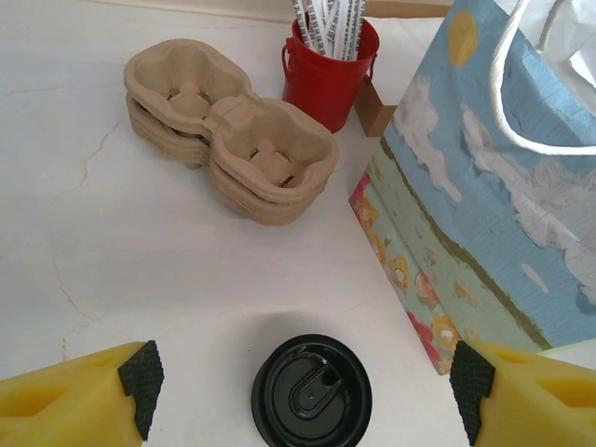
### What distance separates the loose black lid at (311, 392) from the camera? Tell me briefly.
28.8 centimeters from the camera.

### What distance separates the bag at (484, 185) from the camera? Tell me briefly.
23.4 centimeters from the camera.

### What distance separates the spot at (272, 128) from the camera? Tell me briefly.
37.5 centimeters from the camera.

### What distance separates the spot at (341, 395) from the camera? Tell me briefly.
29.1 centimeters from the camera.

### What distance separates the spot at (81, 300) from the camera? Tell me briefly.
32.8 centimeters from the camera.

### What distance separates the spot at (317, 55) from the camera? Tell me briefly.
37.4 centimeters from the camera.

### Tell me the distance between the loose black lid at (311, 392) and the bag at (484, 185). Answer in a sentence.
They're about 19.9 centimeters apart.

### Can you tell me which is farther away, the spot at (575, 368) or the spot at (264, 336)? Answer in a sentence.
The spot at (264, 336) is more distant.

